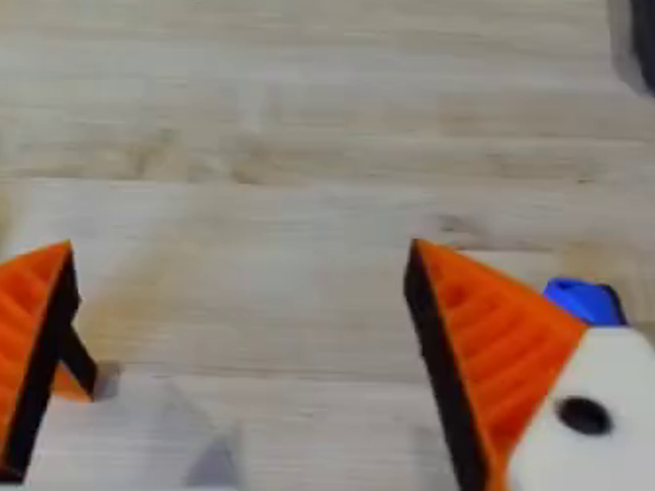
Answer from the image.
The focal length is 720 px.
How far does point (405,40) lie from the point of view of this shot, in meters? Depth: 0.567 meters.
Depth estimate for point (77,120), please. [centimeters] Approximately 50.5 centimeters.
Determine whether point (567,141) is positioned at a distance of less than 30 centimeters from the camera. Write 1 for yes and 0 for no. 0
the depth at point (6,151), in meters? 0.487 meters or so.
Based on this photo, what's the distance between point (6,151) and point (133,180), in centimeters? Close to 9.7 centimeters.
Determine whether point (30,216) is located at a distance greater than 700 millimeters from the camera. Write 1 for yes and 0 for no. 0
